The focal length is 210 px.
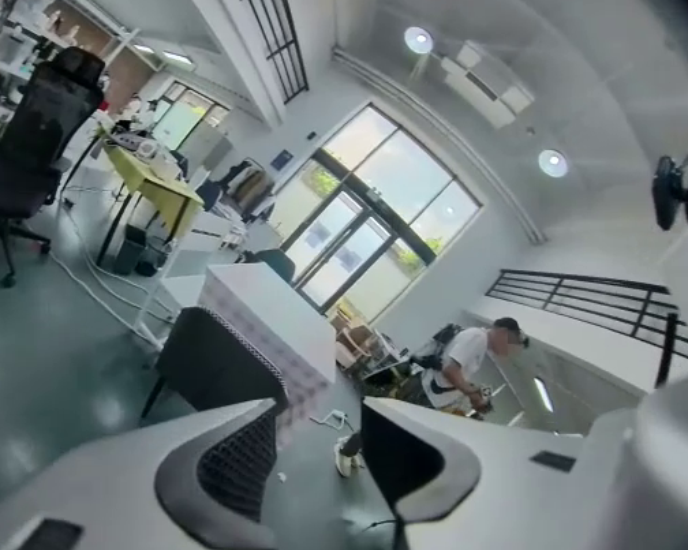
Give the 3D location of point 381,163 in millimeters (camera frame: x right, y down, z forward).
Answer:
(844, -2446, 4304)

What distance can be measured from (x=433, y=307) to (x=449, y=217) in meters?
1.996

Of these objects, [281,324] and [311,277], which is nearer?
[281,324]

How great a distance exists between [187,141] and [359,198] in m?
4.171

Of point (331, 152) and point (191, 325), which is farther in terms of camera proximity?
point (331, 152)

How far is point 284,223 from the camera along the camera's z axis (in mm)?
4294

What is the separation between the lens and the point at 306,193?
14.152ft

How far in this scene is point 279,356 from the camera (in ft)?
2.408

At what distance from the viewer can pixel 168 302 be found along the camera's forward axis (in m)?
1.278

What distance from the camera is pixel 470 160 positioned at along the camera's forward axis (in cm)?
400.3

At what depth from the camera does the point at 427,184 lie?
432.8 centimetres

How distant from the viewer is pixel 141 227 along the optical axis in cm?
170.8

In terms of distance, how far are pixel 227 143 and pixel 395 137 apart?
368.9cm

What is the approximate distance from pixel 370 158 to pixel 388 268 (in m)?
2.412

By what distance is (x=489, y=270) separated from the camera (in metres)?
4.171

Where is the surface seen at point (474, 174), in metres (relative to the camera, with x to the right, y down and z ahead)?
(2.912, -2.288, 4.119)

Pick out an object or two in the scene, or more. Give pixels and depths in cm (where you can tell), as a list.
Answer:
- tabletop (272, 311): 85.4 cm
- black office chair (22, 131)

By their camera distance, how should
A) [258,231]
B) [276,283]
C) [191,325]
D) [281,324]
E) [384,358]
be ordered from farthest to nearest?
[258,231], [384,358], [276,283], [281,324], [191,325]
